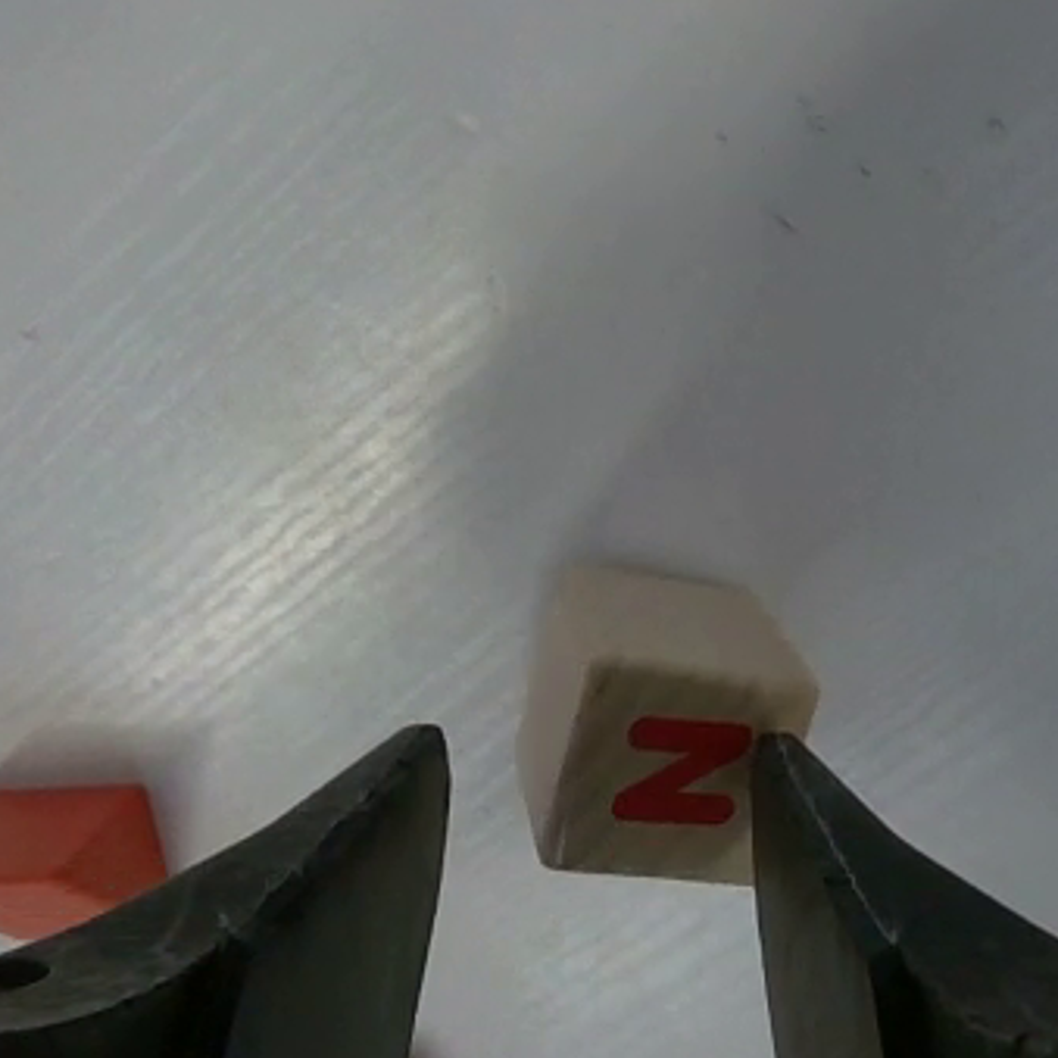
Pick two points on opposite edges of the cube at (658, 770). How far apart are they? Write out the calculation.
Actual span ≈ 4.1 cm
Edge pixels: (642, 876), (689, 580)
Apparent span = √((689 − 642)² + (876 − 580)²) = 300 px
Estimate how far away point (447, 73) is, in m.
0.156
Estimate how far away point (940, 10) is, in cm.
14.9
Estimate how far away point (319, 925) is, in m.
0.094
